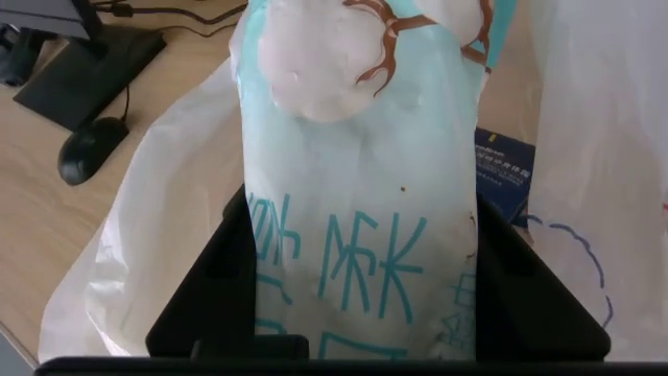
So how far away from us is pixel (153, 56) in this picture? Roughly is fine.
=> About 41 centimetres
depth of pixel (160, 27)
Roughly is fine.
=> About 43 centimetres
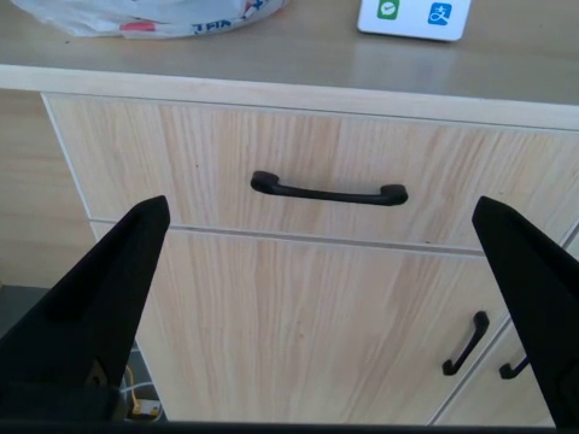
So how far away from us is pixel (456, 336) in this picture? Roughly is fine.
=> About 44 centimetres
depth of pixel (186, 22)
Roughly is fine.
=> About 31 centimetres
